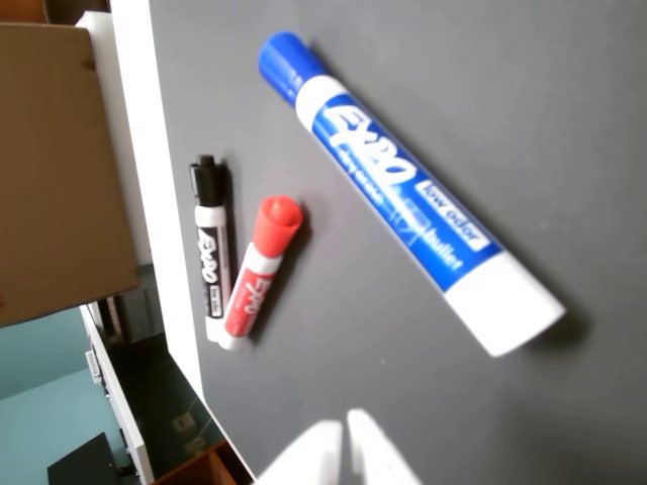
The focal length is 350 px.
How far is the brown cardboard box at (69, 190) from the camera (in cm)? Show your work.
True size ~ 44.8 cm
Opposite edges: (69, 26), (69, 307)
Size in pixels = 307 - 26 = 281 px
Depth = focal length * true size / size in pixels = 350 * 44.8 / 281 = 55.8 cm
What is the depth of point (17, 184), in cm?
52.5
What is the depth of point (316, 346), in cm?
17.1
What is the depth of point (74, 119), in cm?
54.1
